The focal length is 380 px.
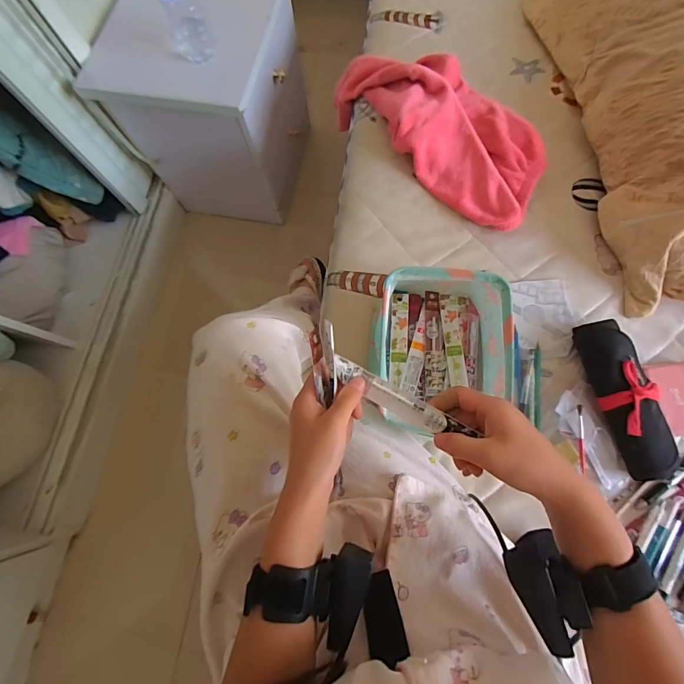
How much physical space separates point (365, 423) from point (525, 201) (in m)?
0.461

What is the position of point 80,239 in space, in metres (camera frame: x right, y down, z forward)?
(-0.695, -0.275, 1.021)

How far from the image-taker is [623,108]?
1.943 feet

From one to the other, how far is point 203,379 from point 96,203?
2.642ft

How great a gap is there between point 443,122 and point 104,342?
0.909 metres

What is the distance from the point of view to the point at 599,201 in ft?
2.018

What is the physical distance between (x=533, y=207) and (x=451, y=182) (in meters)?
0.148

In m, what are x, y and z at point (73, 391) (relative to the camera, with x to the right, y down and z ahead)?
(-0.628, 0.112, 0.922)

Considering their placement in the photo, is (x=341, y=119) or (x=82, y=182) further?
(x=82, y=182)

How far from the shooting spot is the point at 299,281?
2.846 ft

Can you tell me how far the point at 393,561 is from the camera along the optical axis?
0.389 m

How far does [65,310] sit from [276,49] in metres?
0.813

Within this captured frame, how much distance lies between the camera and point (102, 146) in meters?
0.870

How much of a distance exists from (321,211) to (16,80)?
27.19 inches

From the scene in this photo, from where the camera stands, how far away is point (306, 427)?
13.28 inches

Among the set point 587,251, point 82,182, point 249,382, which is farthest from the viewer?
point 82,182

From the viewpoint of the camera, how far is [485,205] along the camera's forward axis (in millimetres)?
616

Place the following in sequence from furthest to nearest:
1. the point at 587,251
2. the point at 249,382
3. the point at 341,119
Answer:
the point at 341,119
the point at 587,251
the point at 249,382

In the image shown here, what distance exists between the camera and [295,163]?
1.119m

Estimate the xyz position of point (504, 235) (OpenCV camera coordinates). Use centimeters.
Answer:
(27.6, -18.1, 63.2)

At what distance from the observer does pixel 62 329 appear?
0.975m

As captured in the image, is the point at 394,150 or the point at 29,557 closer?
the point at 394,150
